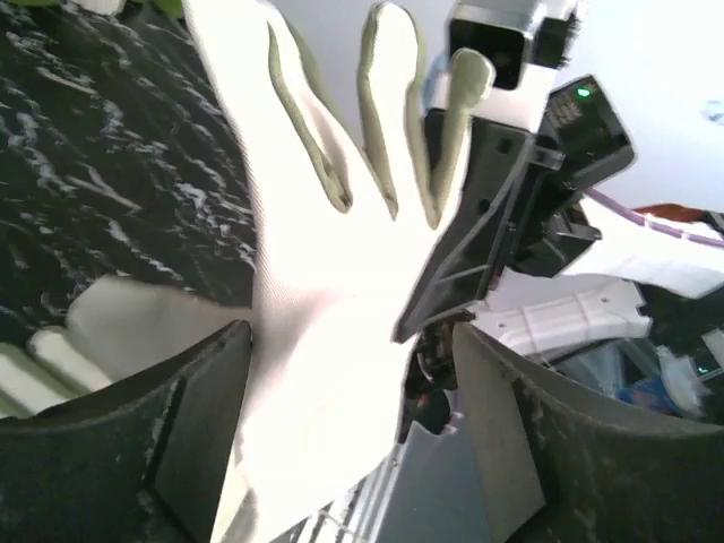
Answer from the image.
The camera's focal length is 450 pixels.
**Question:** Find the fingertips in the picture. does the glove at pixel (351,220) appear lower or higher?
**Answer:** higher

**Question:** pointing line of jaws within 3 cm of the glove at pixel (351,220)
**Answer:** yes

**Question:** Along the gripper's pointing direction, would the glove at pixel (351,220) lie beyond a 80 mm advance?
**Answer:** no

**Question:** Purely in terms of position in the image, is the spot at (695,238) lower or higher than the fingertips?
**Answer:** higher

